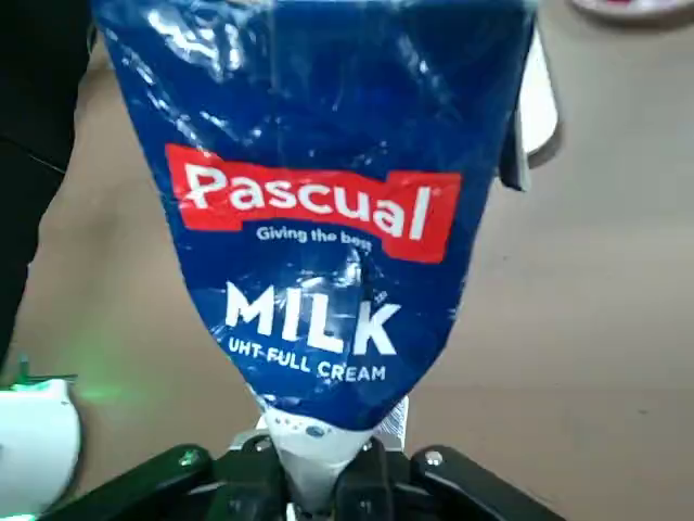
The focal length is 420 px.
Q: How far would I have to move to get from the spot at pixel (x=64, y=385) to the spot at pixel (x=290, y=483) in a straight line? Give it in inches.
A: 25.5 inches
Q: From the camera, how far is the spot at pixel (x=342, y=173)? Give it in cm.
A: 6.6 centimeters
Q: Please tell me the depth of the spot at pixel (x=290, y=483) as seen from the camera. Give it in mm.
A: 95 millimeters
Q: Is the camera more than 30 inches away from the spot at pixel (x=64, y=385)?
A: no
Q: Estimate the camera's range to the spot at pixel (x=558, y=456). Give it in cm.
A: 32.2 centimeters
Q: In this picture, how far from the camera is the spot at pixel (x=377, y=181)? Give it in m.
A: 0.067 meters
